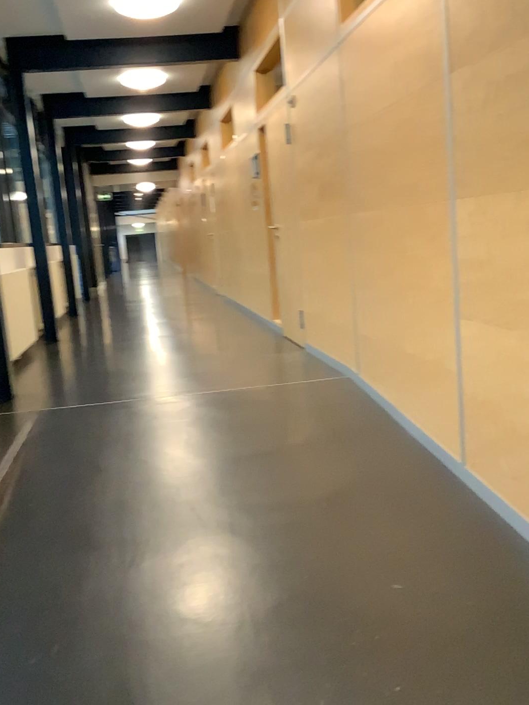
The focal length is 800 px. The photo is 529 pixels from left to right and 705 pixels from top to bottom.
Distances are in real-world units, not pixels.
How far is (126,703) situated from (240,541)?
39.4 inches

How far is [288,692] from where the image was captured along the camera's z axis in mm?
2205

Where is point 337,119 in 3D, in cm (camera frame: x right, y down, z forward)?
(44, -140, 485)

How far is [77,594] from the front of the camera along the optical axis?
2779mm

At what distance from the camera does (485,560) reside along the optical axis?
9.42ft

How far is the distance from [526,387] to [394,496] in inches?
34.4

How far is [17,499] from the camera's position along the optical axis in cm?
361

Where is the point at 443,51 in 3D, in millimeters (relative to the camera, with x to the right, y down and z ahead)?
(685, -1155, 3105)

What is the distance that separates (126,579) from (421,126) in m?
2.30

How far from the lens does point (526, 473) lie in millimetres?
2928

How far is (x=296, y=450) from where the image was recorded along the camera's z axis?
4.11 metres

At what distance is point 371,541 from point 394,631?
62cm

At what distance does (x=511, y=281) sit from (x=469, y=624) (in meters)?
1.19

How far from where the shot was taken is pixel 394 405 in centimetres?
430

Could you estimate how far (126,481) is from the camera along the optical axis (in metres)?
3.79

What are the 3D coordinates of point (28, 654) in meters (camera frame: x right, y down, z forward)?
(-0.73, 0.93, 2.43)

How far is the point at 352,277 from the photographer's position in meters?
4.72
